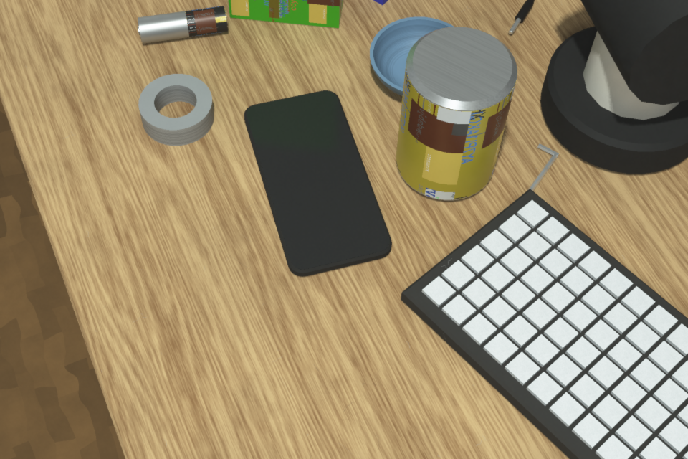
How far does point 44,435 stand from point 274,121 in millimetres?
1022

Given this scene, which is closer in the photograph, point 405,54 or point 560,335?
point 560,335

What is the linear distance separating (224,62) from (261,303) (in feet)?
0.731

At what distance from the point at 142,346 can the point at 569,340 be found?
0.924 feet

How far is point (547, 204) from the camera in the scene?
71.8cm

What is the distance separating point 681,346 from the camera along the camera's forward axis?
655 millimetres

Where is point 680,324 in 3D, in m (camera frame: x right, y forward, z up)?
(0.224, 0.668, -0.063)

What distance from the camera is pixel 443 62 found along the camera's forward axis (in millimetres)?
661

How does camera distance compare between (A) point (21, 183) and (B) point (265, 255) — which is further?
(A) point (21, 183)

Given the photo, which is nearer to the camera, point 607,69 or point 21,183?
point 607,69

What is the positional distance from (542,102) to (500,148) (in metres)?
0.053

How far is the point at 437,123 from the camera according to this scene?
66.2cm

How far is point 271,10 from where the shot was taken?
817 millimetres

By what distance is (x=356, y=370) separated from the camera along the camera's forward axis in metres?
0.659

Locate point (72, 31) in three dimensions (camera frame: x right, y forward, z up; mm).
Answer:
(-222, 818, 162)

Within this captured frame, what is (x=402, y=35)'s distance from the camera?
0.806 meters

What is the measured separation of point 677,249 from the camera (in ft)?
2.350
